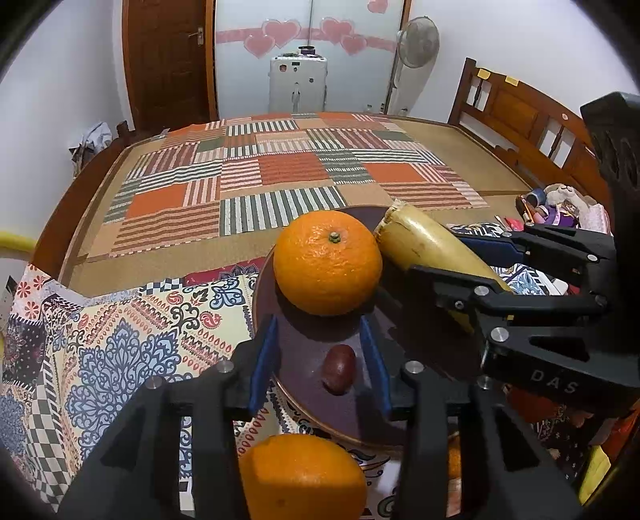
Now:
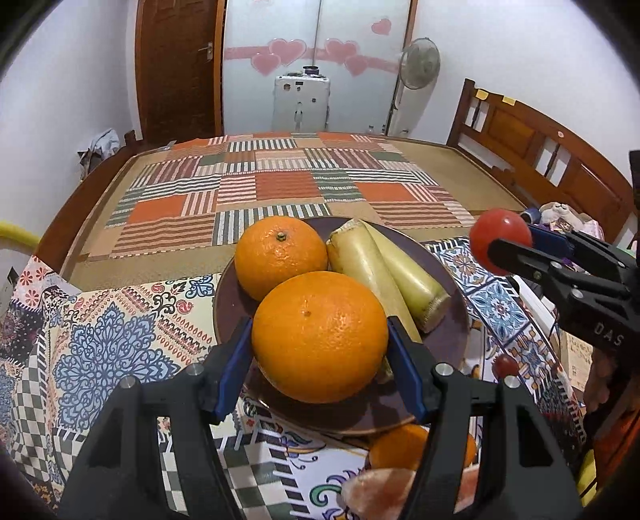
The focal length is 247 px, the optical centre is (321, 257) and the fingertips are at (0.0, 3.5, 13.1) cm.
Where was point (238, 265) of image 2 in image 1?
[281, 273]
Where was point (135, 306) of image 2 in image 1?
[150, 322]
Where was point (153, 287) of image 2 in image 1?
[169, 297]
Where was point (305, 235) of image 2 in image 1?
[358, 234]
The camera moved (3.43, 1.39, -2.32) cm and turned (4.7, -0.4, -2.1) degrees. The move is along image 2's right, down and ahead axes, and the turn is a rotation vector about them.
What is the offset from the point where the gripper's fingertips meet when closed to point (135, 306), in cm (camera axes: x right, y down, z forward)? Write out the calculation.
Same point in image 1: (150, 322)
Lens distortion: large, but it has little effect on this depth
Corrected for the turn = (150, 322) rotated by (-4.7, 0.4, 2.1) degrees = (146, 337)
Shift in y = 337 - 306 = 31 px
Pixels from centre = 337 - 257 = 80 px
Depth = (focal length * move down - pixels from centre * move ahead) / shift = (247 * 1.39 - 80 * (-2.32)) / 31 = (343.33 - (-185.6)) / 31 = 528.93 / 31 = 17.1 cm
Right of the camera ≈ -16.6 cm
Down from the camera ≈ 4.4 cm
From the fingertips = (right, down, depth) - fingertips = (-16.6, 4.4, 17.1) - (0.0, 3.5, 13.1) = (-16.6, 0.9, 4.0) cm
Would closing now pinch that exact spot? no
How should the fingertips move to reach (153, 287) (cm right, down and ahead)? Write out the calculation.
Same point in image 1: (169, 297)
Lens distortion: large, but it has little effect on this depth
Corrected for the turn = (169, 297) rotated by (-4.7, 0.4, 2.1) degrees = (167, 312)
Shift in y = 312 - 287 = 25 px
Pixels from centre = 312 - 257 = 55 px
Depth = (focal length * move down - pixels from centre * move ahead) / shift = (247 * 1.39 - 55 * (-2.32)) / 25 = (343.33 - (-127.6)) / 25 = 470.93 / 25 = 18.8 cm
Right of the camera ≈ -15.4 cm
Down from the camera ≈ 2.7 cm
From the fingertips = (right, down, depth) - fingertips = (-15.4, 2.7, 18.8) - (0.0, 3.5, 13.1) = (-15.4, -0.8, 5.7) cm
Would closing now pinch that exact spot? no
